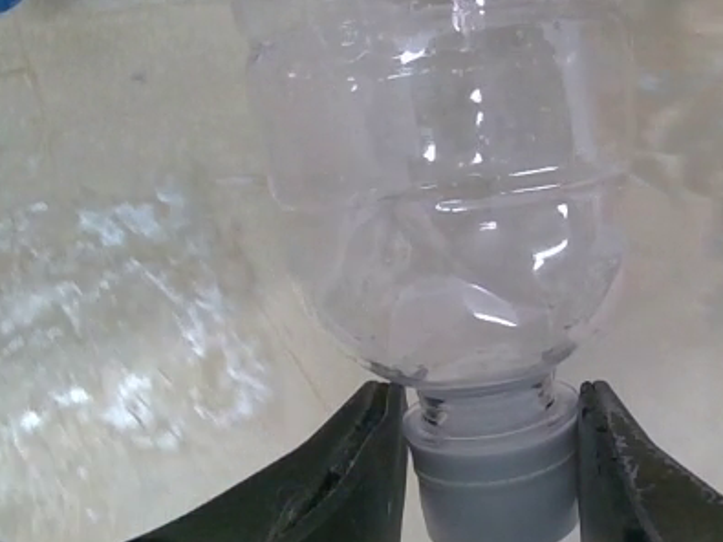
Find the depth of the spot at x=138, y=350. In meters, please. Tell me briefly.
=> 0.249 m, roughly.
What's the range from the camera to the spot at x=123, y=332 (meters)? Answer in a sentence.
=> Its depth is about 0.248 m.
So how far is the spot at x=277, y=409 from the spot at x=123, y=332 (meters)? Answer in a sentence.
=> It comes to 0.049 m.
